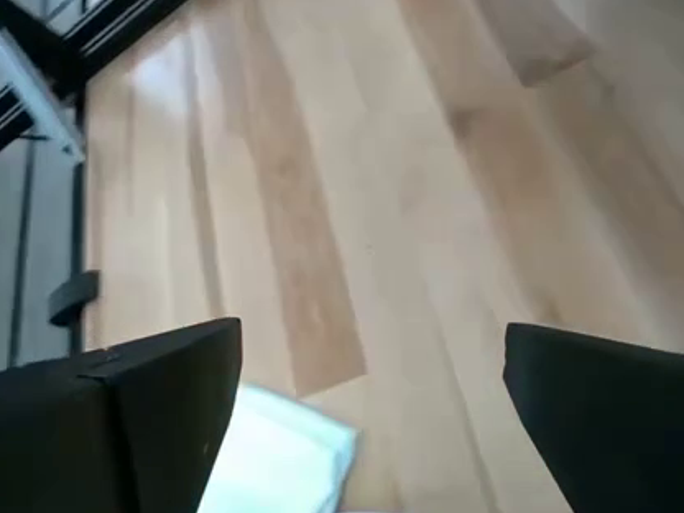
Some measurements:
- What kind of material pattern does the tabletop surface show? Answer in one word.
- Woodgrain
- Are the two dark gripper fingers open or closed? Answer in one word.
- Open
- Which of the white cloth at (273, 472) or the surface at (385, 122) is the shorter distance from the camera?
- The white cloth at (273, 472).
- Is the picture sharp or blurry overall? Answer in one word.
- Blurry
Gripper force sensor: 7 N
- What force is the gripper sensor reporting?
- The gripper force sensor reports 7 N.
